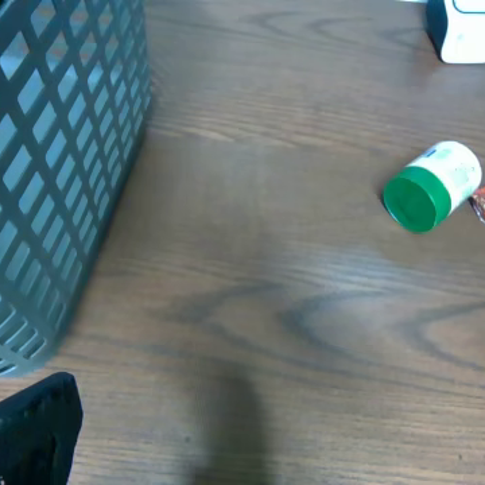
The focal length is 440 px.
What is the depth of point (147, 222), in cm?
44.8
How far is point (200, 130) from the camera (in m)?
0.520
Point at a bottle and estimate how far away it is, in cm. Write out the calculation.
Location: (438, 181)
Endpoints: (396, 218), (470, 152)
Span in pixels = √((470 − 396)² + (218 − 152)²) = 99 px
Physical span ≈ 10.0 cm
Depth = focal length × physical span ÷ span in pixels = 440 × 10.0 ÷ 99 = 44.4 cm
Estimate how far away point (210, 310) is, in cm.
40.6
